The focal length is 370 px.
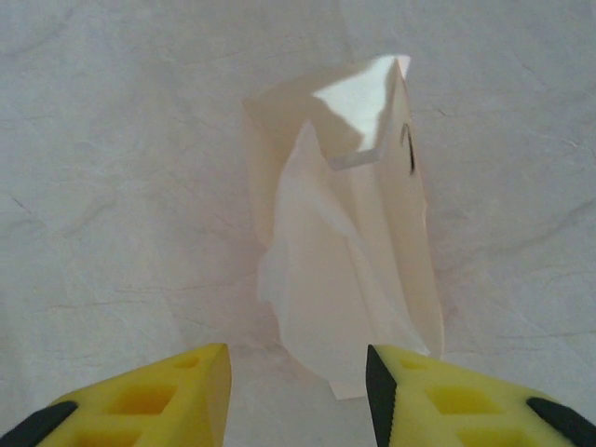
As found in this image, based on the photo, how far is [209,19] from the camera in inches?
9.42

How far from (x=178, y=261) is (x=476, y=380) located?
0.19 meters

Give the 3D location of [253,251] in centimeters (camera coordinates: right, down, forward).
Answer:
(-2.4, 1.6, 21.9)

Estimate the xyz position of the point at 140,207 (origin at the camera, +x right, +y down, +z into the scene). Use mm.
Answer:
(-97, -11, 230)

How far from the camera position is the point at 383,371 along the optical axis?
0.257ft

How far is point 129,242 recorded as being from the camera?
228 millimetres

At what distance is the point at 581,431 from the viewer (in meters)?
0.06

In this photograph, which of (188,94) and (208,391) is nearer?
(208,391)

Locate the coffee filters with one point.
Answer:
[346,270]

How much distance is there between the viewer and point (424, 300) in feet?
0.66

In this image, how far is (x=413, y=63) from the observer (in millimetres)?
220

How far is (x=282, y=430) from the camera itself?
20.5cm

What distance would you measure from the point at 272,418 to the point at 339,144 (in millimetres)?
163

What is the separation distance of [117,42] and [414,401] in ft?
0.91

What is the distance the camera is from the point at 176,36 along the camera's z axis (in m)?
0.24

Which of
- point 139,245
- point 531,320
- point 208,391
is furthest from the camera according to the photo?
point 139,245

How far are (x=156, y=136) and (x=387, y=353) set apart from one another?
0.675 feet

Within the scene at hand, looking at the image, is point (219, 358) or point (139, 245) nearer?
point (219, 358)
